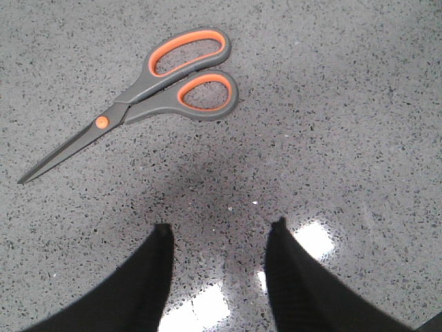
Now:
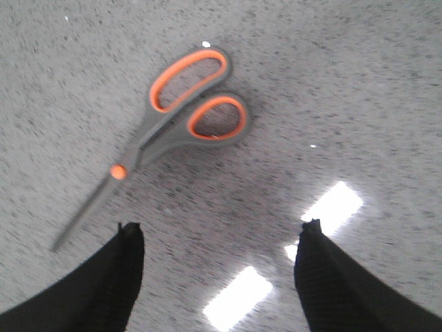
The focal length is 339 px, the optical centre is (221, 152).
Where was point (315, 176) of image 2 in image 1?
[283, 163]
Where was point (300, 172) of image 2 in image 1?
[271, 157]
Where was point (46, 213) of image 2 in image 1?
[24, 147]
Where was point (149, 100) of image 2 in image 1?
[147, 65]
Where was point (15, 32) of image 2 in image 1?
out of view
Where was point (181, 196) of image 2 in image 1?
[156, 157]
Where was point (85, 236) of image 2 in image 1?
[55, 175]
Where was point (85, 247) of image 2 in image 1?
[53, 186]
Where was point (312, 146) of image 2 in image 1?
[286, 136]
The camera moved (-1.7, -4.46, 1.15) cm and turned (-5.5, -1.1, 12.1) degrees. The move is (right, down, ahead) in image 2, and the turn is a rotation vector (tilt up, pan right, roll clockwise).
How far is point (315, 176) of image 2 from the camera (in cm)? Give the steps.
In image 1: (283, 163)
Lens distortion: small
Corrected for the turn = (283, 163) rotated by (5.5, 1.1, -12.1) degrees = (287, 117)
Parallax in y = 117 - 176 = -59 px
Pixels from centre = 117 - 152 = -35 px
Depth = (focal length * move down - pixels from centre * move ahead) / parallax = (339 * (-4.46) - (-35) * 1.15) / (-59) = (-1511.94 - (-40.25)) / (-59) = -1471.69 / (-59) = 24.9 cm
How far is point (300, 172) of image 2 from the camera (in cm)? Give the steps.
In image 1: (271, 157)
Lens distortion: small
Corrected for the turn = (271, 157) rotated by (5.5, 1.1, -12.1) degrees = (274, 113)
Parallax in y = 113 - 172 = -59 px
Pixels from centre = 113 - 152 = -39 px
Depth = (focal length * move down - pixels from centre * move ahead) / parallax = (339 * (-4.46) - (-39) * 1.15) / (-59) = (-1511.94 - (-44.85)) / (-59) = -1467.09 / (-59) = 24.9 cm
